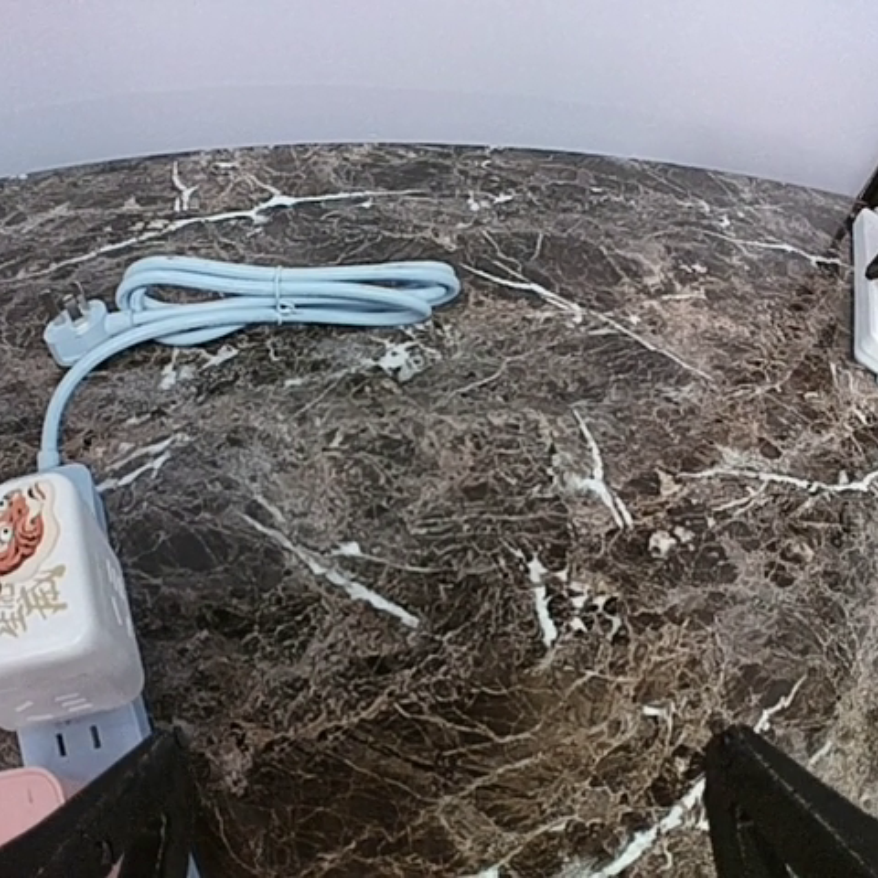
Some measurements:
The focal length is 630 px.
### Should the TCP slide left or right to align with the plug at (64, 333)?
left

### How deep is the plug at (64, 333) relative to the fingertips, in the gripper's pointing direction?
201 mm

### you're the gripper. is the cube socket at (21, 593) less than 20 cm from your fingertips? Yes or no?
yes

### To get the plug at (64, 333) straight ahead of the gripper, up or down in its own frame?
up

